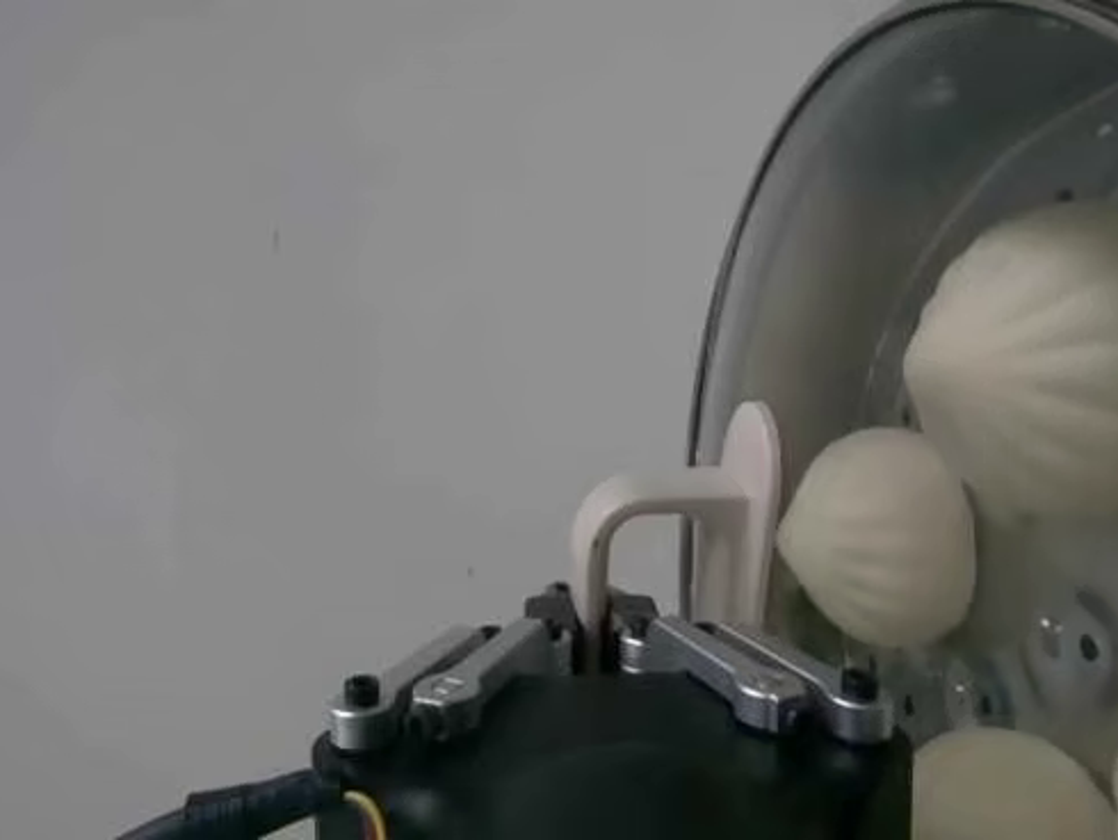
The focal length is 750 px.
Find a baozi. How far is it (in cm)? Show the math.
Location: (877, 548)
Edge pixels: (821, 455), (951, 628)
Size in pixels = sqrt((951 - 821)**2 + (628 - 455)**2) = 216 px
Actual size ~ 7.0 cm
Distance = focal length * actual size / size in pixels = 750 * 7.0 / 216 = 24.3 cm
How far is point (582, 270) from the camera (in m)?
0.494
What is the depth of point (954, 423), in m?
0.179
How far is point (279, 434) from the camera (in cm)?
49.8
